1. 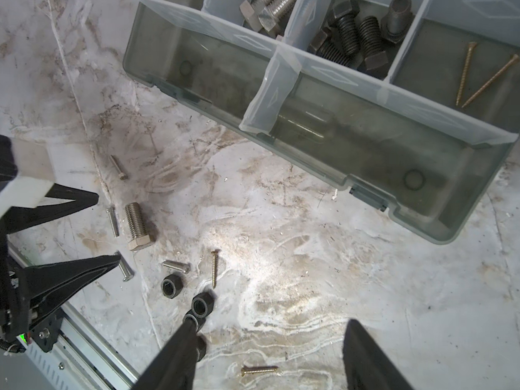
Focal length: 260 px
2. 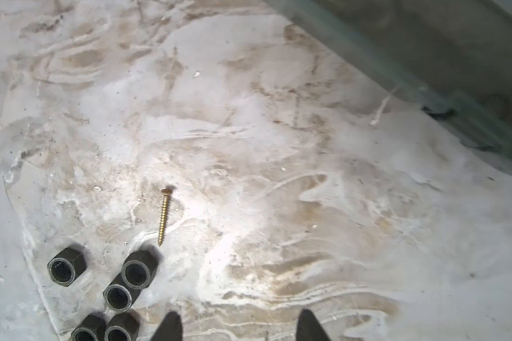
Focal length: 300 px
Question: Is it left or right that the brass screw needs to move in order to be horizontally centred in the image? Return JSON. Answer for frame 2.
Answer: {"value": "right"}

